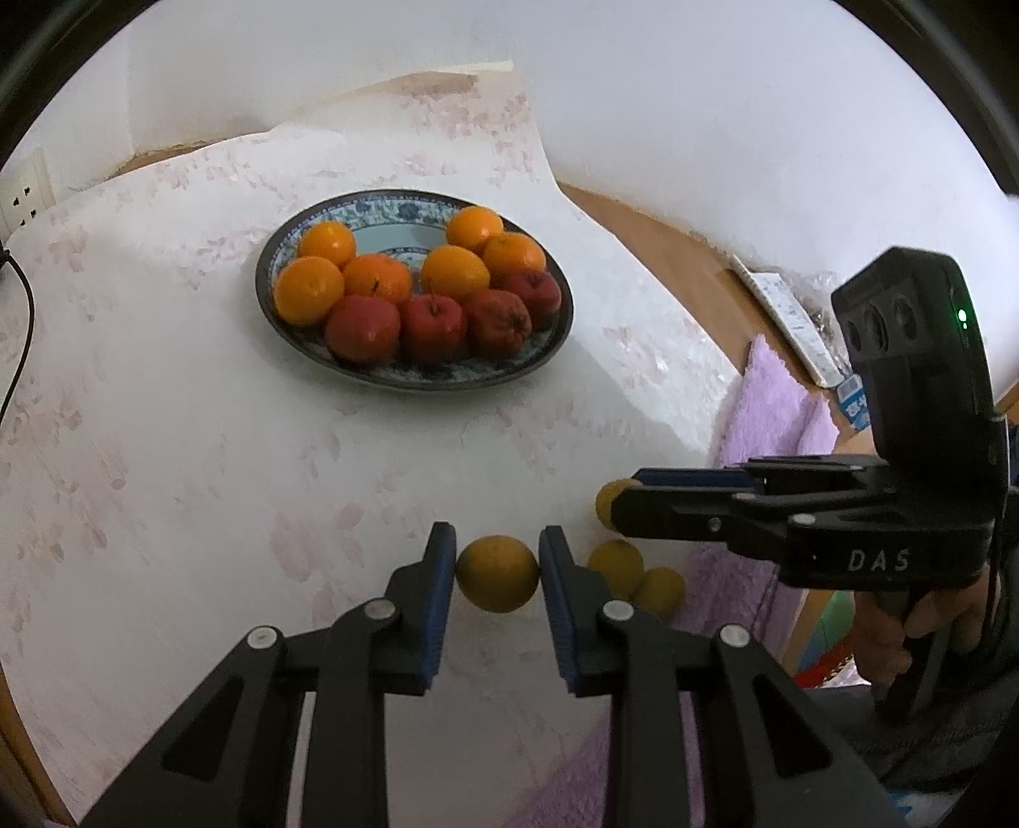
Wedging a spacer between the orange @ (309,286) and the yellow-green fruit @ (497,571), should it be placed just right or left of the orange @ (309,286) in the image? Right.
Viewed upside down, would the orange @ (309,286) look higher in the photo than the yellow-green fruit @ (497,571)? No.
Tapping the yellow-green fruit @ (497,571) on its right side as the camera sees it: will that move the yellow-green fruit @ (497,571) away from the orange @ (309,286)? No.
Trimming the image upward from its lower edge, which of the orange @ (309,286) or the yellow-green fruit @ (497,571) is the last to be trimmed off? The orange.
